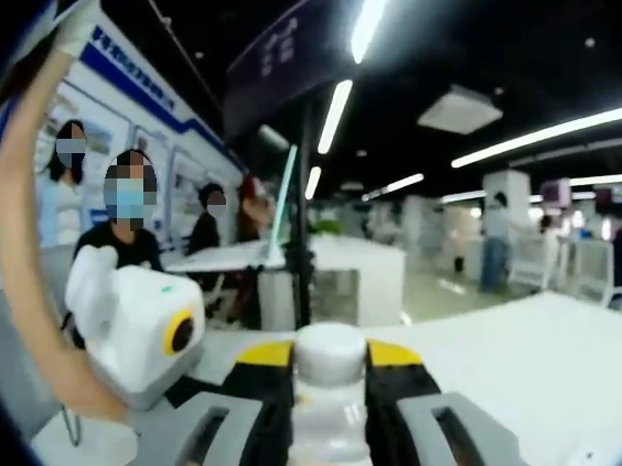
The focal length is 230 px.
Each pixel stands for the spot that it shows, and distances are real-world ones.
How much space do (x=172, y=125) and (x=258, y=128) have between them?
232.3cm

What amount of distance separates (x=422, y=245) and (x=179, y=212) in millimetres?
4499

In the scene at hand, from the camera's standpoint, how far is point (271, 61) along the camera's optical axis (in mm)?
530

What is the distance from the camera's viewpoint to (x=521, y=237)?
1.778 meters

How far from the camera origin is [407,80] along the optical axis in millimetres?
2327

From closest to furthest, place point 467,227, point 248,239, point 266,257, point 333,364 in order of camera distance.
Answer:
point 333,364 < point 266,257 < point 248,239 < point 467,227

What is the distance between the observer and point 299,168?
0.617 metres

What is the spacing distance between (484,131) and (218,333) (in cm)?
474.4

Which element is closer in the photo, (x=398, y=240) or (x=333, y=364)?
(x=333, y=364)

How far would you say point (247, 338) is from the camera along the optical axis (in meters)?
0.419

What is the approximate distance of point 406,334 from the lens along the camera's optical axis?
41.5 centimetres

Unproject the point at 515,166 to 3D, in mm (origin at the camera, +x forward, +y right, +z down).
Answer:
(3313, 4173, -1428)

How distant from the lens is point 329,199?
518.0 centimetres

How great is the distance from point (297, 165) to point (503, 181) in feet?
16.703

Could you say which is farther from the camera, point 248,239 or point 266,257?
point 248,239

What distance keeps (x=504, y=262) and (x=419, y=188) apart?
3025 millimetres

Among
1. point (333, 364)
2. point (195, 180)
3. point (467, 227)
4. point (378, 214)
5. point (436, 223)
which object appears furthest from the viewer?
point (378, 214)

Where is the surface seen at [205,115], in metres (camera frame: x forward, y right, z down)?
(3.026, -1.647, -1.816)

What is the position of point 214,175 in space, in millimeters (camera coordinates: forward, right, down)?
(3599, -1615, -957)

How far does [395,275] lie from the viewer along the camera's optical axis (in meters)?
1.830

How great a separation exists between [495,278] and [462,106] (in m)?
2.301

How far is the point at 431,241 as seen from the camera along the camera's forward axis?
4.474 m

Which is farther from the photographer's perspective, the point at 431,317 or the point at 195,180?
the point at 195,180
